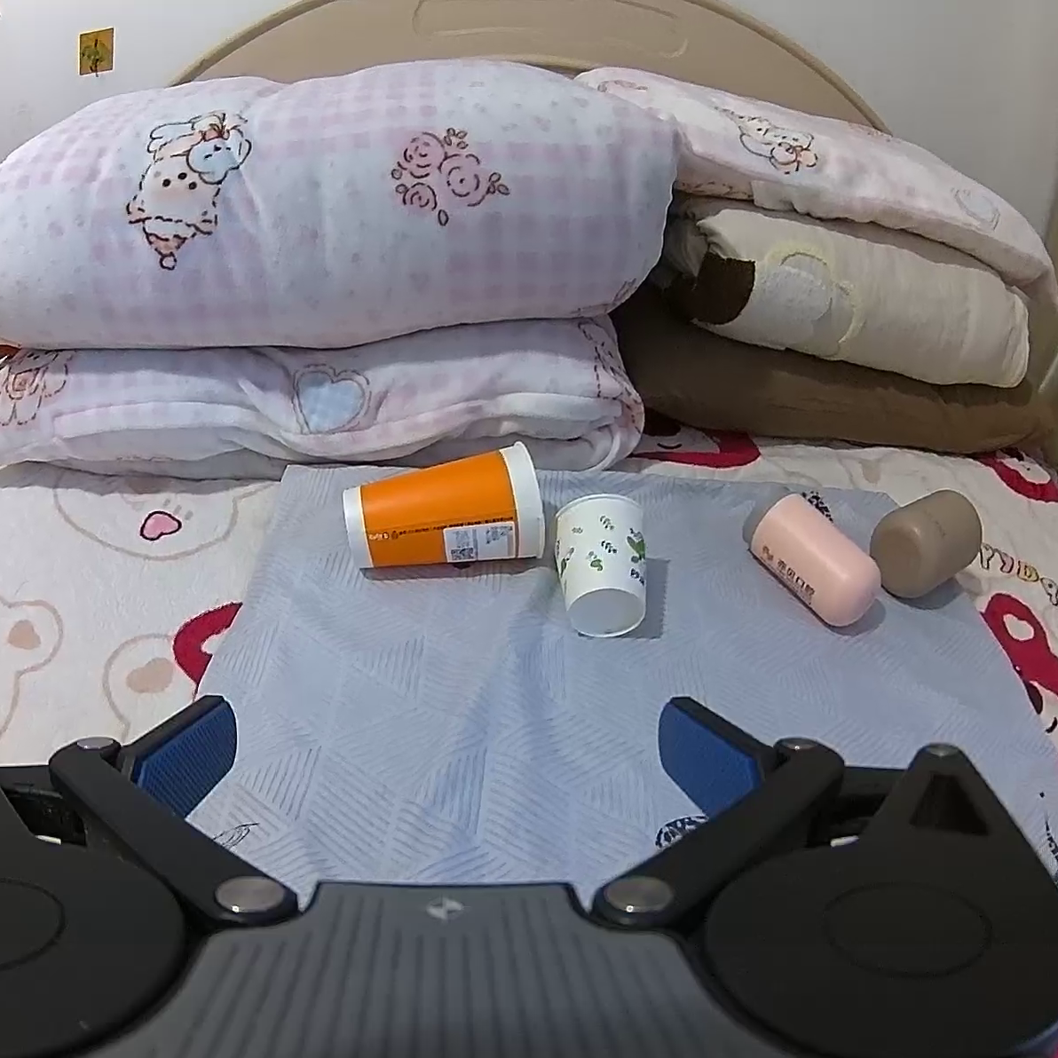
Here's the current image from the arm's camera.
- The paper cup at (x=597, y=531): which way does the blue cloth at (x=430, y=727) have to move to get there, right or left?
= right
- Take the blue cloth at (x=430, y=727) as the reference point: in the frame, is the paper cup up or down from it?
= up
- Is the width of the paper cup shorter than 3 centimeters? True or false?
= False.
